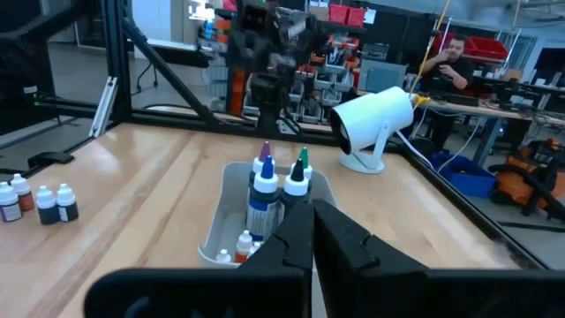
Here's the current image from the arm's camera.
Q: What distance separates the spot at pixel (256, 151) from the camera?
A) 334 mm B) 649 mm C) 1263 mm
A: B)
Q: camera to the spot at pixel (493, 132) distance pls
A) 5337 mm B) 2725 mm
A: B)
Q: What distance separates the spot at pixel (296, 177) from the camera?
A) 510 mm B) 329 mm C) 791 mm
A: B)
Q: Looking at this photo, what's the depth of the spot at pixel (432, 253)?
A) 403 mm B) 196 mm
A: A)
